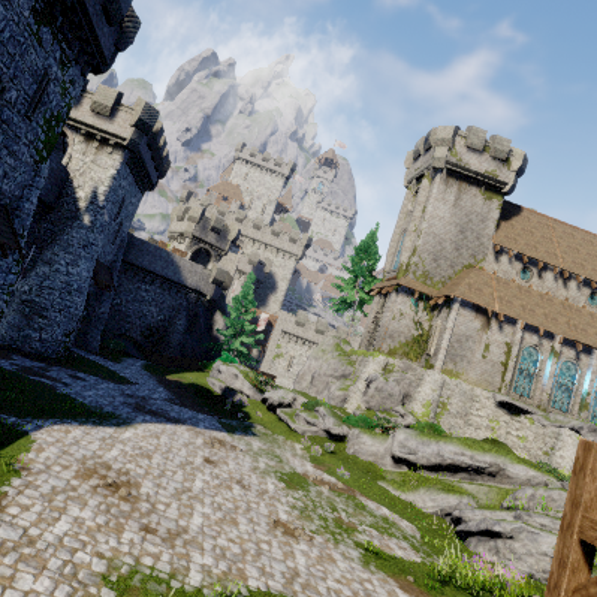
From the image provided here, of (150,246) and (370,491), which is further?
(150,246)

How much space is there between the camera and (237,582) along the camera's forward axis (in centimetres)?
1042

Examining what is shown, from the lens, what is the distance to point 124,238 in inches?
1479

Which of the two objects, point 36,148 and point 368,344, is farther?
point 368,344

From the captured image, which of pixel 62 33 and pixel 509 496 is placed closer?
pixel 62 33

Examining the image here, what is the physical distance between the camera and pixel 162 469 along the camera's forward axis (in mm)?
15173

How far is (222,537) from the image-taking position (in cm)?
1219

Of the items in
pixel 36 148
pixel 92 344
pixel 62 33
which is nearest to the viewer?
pixel 62 33

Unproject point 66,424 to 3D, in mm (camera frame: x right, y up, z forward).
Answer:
(-7951, -4228, 16008)

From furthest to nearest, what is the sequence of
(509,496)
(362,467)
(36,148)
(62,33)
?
(362,467)
(509,496)
(36,148)
(62,33)

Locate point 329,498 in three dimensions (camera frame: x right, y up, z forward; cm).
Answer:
(104, -768, 2017)

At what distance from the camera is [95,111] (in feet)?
93.0

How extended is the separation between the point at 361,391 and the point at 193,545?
27680mm

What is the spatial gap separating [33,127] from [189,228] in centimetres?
3607

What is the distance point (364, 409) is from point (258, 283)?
3754 centimetres

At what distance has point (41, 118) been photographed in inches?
661

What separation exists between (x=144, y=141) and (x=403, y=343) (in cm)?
2507

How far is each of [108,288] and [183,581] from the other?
28973mm

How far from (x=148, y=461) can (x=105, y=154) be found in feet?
70.4

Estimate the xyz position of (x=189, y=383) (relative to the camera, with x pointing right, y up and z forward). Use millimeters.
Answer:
(-8457, -6291, 36496)

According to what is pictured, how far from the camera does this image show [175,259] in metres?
47.3

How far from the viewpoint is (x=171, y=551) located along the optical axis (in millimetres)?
10424

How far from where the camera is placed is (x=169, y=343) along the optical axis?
47.5m
